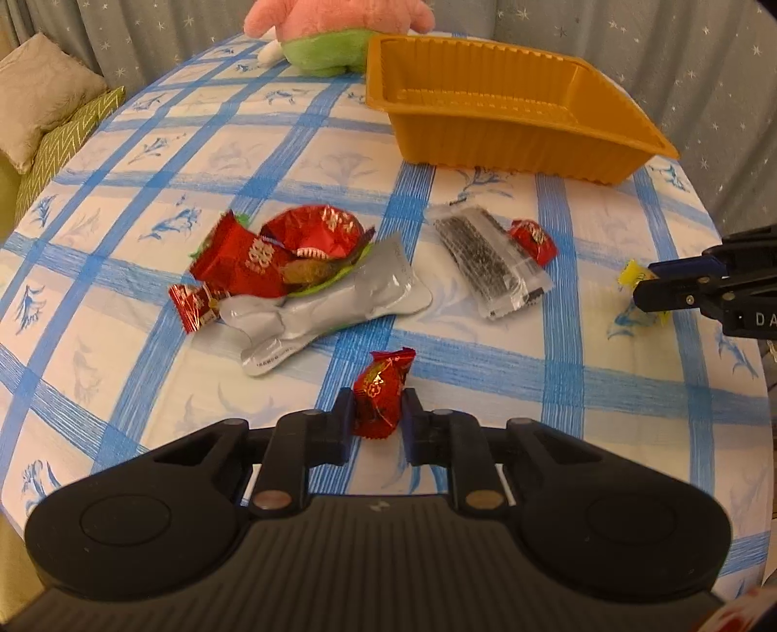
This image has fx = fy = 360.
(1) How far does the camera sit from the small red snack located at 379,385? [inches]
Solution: Around 5.9 in.
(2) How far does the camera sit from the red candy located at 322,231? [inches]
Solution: Around 8.0 in.
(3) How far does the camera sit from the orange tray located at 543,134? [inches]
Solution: Around 9.2 in.
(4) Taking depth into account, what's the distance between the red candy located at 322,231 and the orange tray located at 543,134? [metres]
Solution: It's about 0.184 m.
